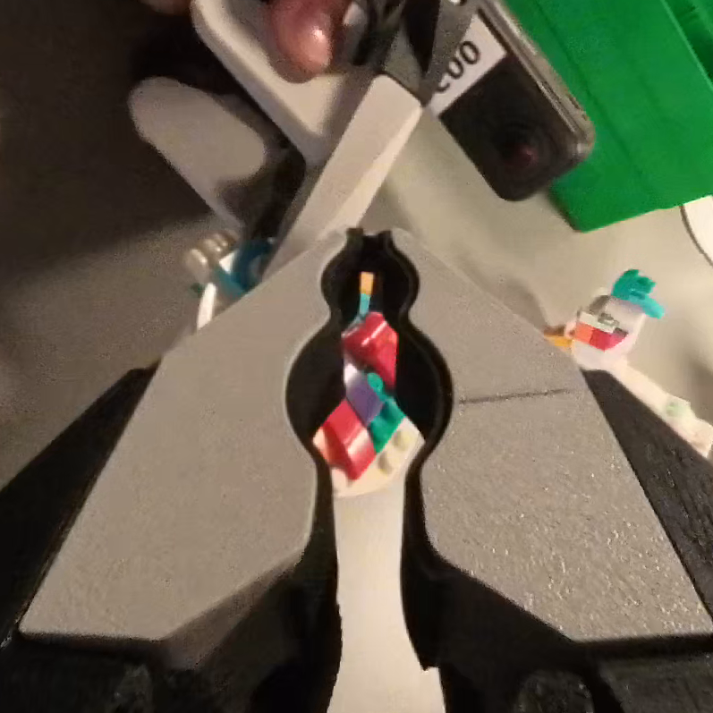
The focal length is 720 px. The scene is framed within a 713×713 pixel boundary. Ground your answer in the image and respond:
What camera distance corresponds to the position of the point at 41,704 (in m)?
0.063

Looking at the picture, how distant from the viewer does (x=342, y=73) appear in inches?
6.97

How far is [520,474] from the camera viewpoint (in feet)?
0.267

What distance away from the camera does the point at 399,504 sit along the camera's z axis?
25.7cm

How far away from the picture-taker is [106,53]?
220mm

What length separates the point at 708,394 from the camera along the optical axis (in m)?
0.491
